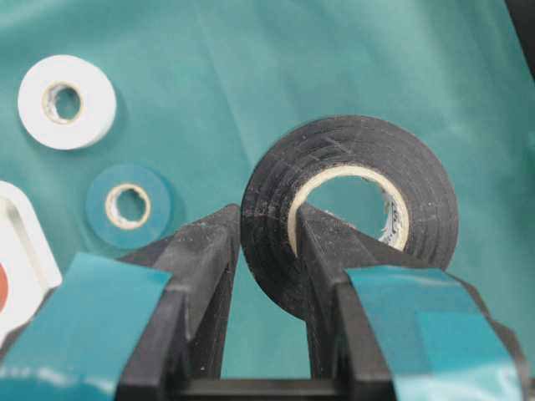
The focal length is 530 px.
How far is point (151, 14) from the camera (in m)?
0.454
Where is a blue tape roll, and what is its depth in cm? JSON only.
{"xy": [130, 175], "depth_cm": 44.9}
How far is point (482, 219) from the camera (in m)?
0.450
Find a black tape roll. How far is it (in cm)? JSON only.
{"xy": [344, 145], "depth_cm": 15.3}
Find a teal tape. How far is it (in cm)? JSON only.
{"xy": [440, 347], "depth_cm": 7.5}
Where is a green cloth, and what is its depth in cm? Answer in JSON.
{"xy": [214, 77], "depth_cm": 45.5}
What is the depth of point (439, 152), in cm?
44.8
